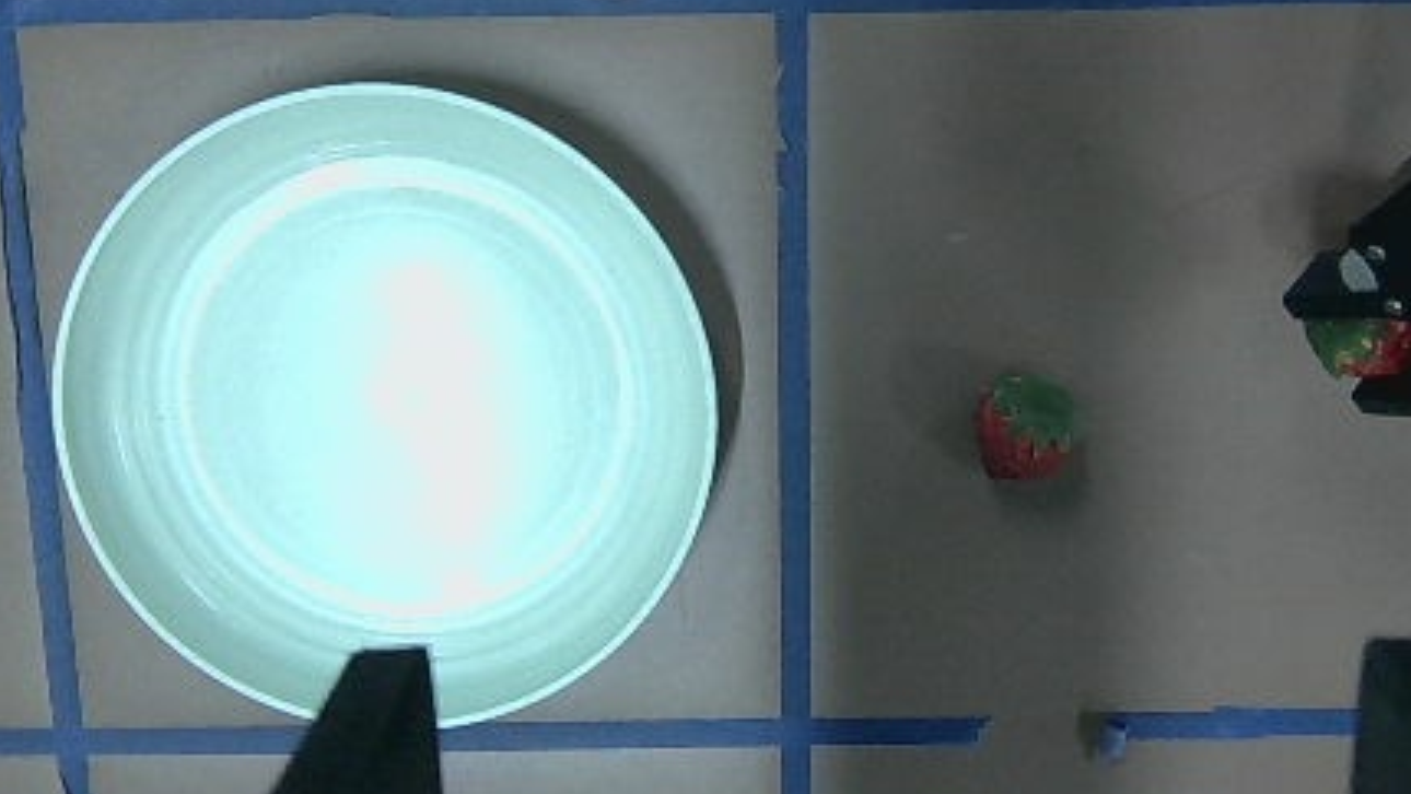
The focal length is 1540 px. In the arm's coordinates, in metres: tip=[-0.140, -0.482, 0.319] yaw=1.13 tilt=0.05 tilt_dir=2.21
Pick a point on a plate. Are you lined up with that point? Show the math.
Plate: at (382, 388)
Going straight down, the gripper lands at: (820, 274)
Gap right in the image ≈ -0.136 m
Gap up in the image ≈ -0.032 m
Image right, in the arm's axes = (cos(yaw), sin(yaw)) = (cos(1.13), sin(1.13)) = (0.427, 0.904)
Image up, in the arm's axes = (-sin(yaw), cos(yaw)) = (-0.904, 0.427)
Move = gap right × image right + gap up × image up = -0.136 × (0.427, 0.904) + (-0.032) × (-0.904, 0.427) = (-0.029, -0.137) m
New position = tip + move = (-0.140, -0.482) + (-0.029, -0.137) = (-0.169, -0.619) m
Distance to move = √((-0.029)² + (-0.137)²) = 0.140 m
Lined up (within 0.02 m)? 0.140 ≥ 0.02, so no
